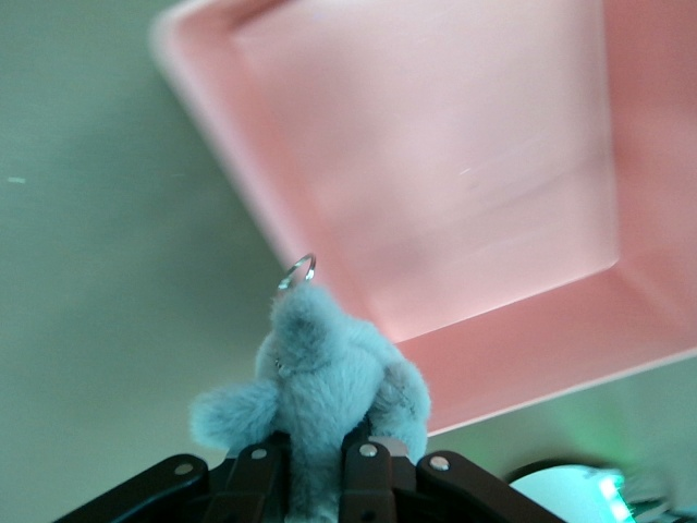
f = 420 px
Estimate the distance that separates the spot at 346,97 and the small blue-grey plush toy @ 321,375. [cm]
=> 20.5 cm
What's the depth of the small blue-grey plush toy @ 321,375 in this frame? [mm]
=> 146 mm
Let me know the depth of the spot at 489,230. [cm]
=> 35.2 cm
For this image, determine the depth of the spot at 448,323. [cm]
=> 40.6 cm
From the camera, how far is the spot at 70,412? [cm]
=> 43.7 cm
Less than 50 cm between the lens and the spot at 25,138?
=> Yep
